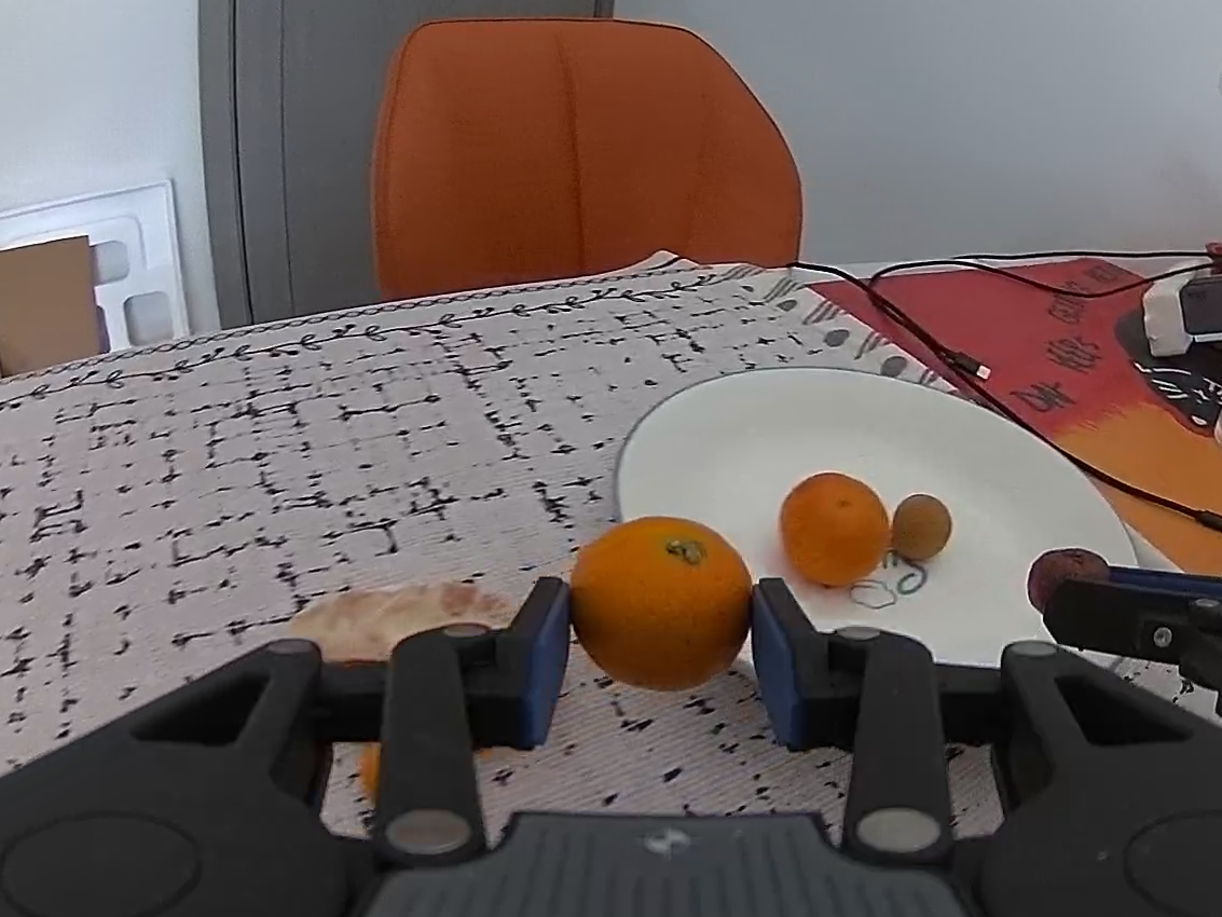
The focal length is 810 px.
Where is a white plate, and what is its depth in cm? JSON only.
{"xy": [717, 457], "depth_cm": 33.3}
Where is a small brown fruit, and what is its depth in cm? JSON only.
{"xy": [921, 525], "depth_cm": 30.4}
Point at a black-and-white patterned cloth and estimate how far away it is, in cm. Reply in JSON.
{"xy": [28, 555], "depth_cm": 24.6}
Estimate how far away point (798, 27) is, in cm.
118.5
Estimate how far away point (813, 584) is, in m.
0.295
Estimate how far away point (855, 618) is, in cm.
28.2
